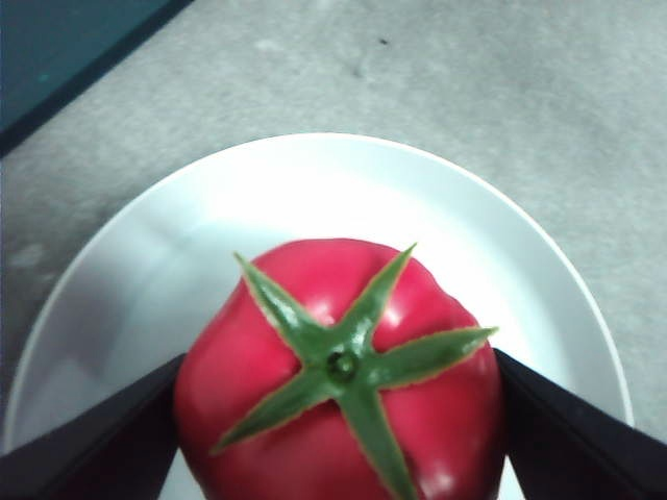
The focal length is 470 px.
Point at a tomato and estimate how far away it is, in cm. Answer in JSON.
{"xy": [323, 452], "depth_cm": 9.1}
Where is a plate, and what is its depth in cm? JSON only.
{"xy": [132, 301], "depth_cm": 15.6}
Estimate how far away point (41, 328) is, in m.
0.137
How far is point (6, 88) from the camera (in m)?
0.176
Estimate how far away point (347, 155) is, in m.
0.180
